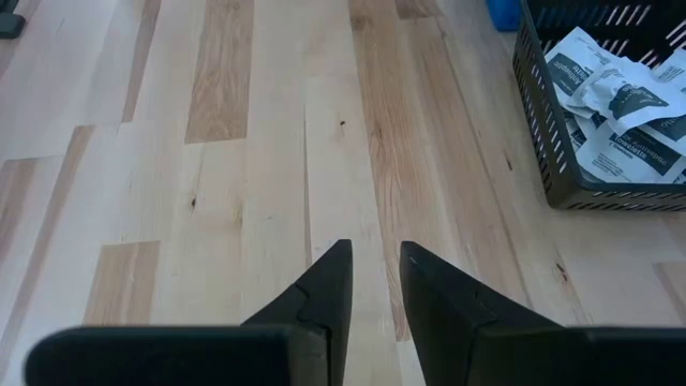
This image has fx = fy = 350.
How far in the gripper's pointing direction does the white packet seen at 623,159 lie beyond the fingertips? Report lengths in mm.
The white packet seen at 623,159 is 113 mm ahead.
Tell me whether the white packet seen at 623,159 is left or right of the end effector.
Right, that's it.
